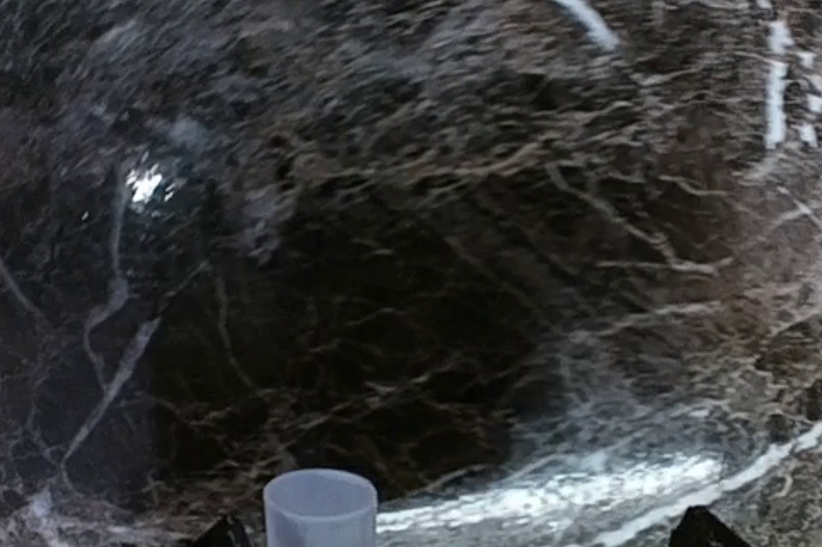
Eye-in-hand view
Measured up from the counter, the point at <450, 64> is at 0.0 cm.
